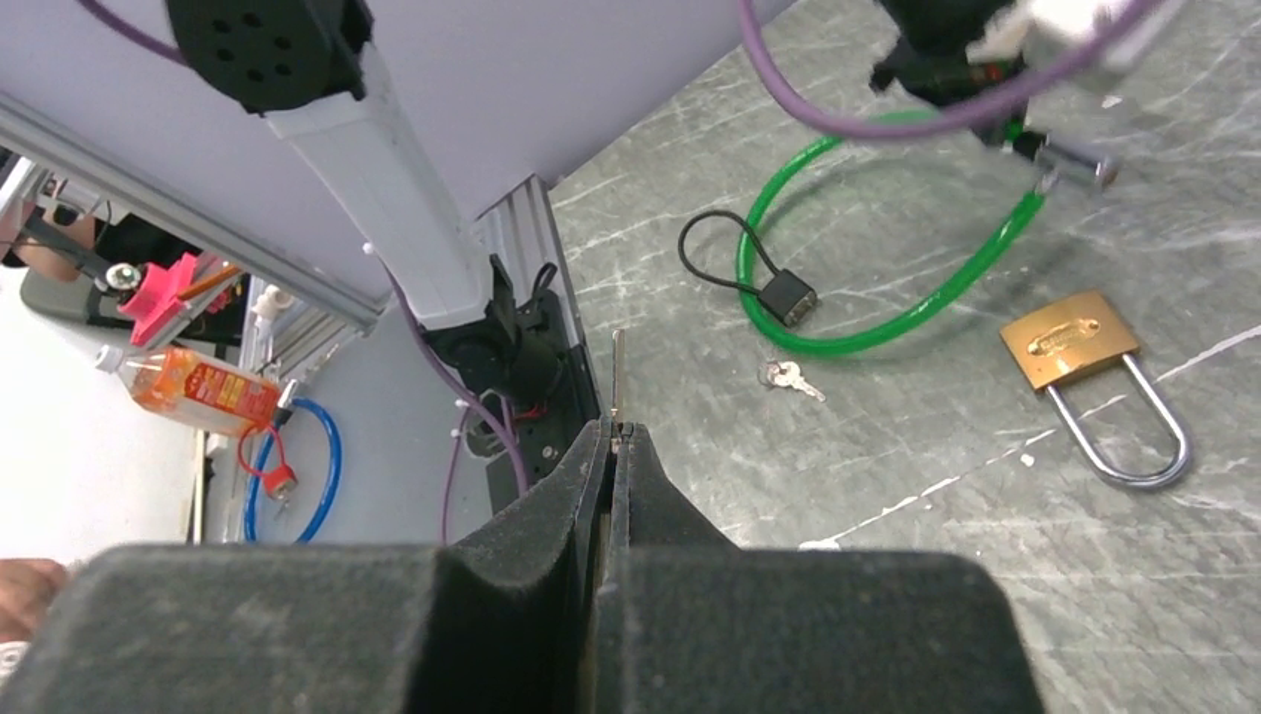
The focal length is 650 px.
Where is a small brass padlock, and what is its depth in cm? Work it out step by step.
Position in the image: (1069, 341)
Opposite edges: (1046, 306), (1166, 485)
Size in pixels = √((1166 - 1046)² + (485 - 306)²) = 216 px
Real size ≈ 11.4 cm
Depth = focal length · real size / size in pixels = 650 · 11.4 / 216 = 34.3 cm
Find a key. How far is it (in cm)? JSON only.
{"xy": [785, 378], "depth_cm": 47.7}
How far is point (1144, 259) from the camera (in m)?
0.380
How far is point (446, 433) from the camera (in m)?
0.662
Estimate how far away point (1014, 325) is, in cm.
39.1
